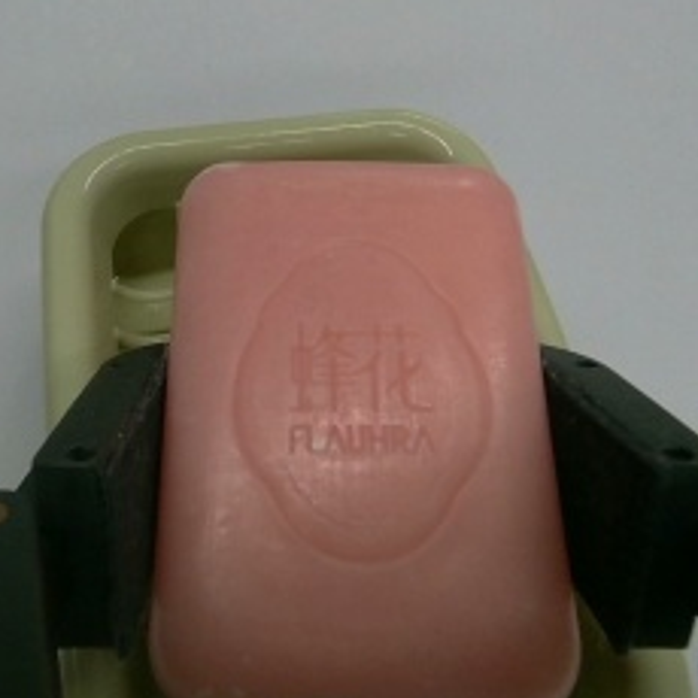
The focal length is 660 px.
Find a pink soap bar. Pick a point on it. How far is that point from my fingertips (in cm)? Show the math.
Where the fingertips would meet: at (332, 399), depth ≈ 11.4 cm
Pink soap bar: at (362, 581), depth ≈ 6.9 cm
Ahead = object depth − fingertip depth = 6.9 − 11.4 = -4.5 cm
Right of the fingertips ≈ -0.1 cm
Down from the fingertips ≈ 1.6 cm
Total distance = √(ahead² + right² + down²) = √((-4.5)² + (-0.1)² + 1.6²) = 4.8 cm
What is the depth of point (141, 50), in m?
0.176
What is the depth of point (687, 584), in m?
0.068
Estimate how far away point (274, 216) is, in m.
0.083
